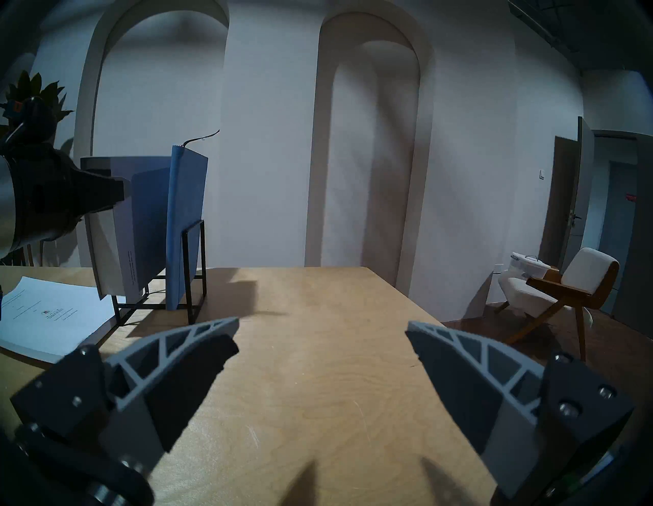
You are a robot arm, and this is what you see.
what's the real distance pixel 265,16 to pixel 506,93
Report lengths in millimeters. 1819 millimeters
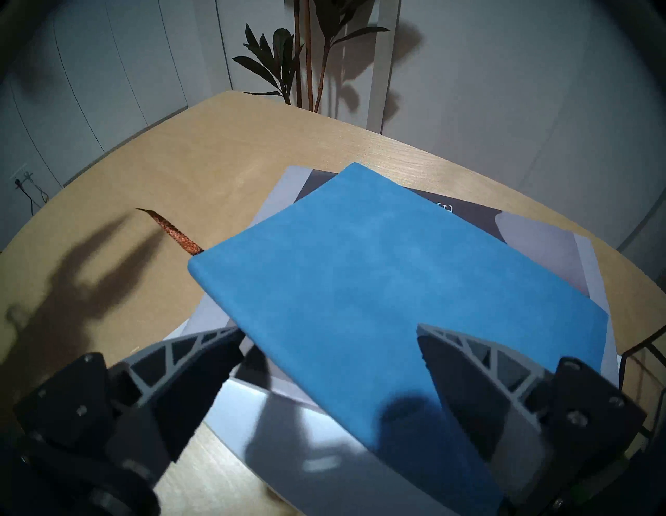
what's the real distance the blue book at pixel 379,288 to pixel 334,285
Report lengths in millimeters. 22 millimeters
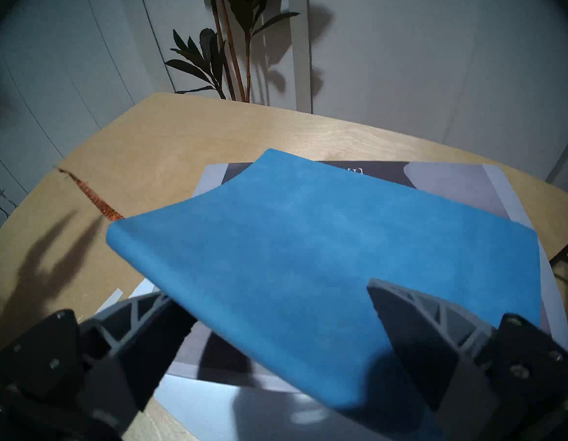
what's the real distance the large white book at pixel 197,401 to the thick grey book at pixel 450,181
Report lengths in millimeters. 265 millimeters
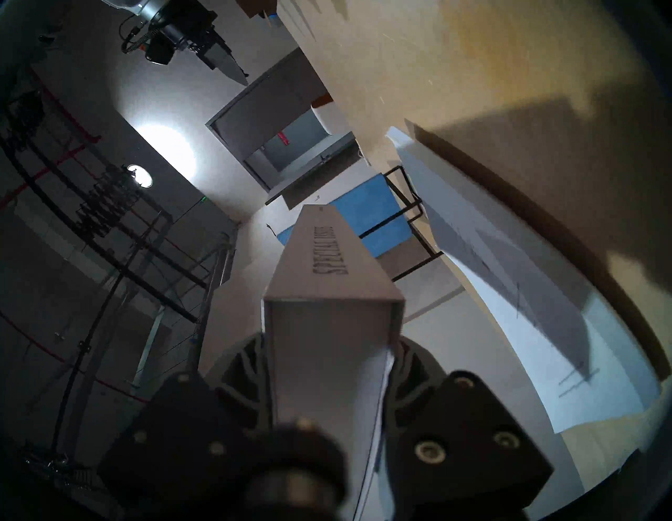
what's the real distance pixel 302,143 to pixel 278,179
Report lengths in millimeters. 999 millimeters
